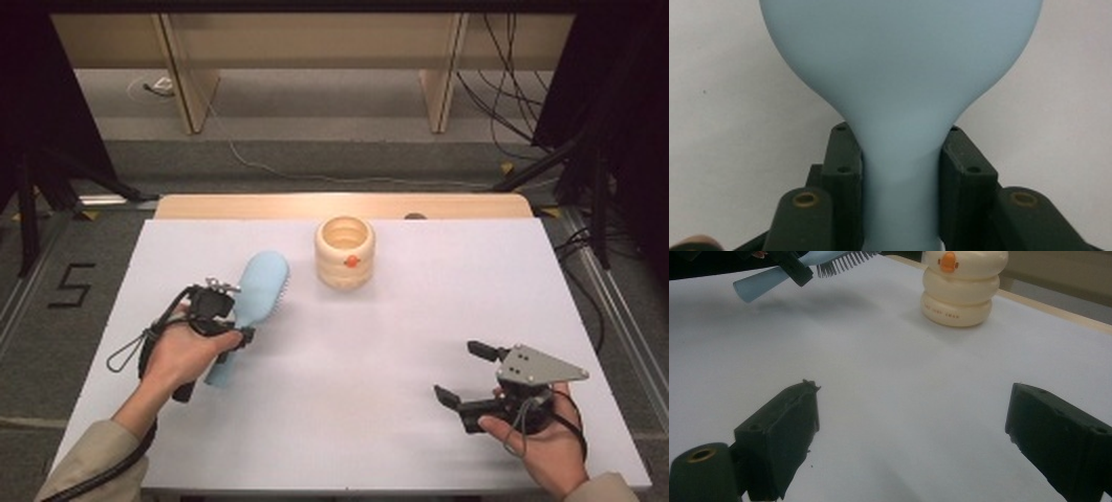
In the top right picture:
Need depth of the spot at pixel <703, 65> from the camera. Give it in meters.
Around 0.146 meters.

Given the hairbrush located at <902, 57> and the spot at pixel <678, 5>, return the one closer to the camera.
The hairbrush located at <902, 57> is closest.

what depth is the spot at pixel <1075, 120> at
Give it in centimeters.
That's 16.8 centimeters.

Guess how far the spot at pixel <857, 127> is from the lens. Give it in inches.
Roughly 3.3 inches.

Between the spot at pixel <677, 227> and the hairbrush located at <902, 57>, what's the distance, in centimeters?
roughly 11.8 centimeters

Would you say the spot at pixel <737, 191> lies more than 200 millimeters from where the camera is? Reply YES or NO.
NO

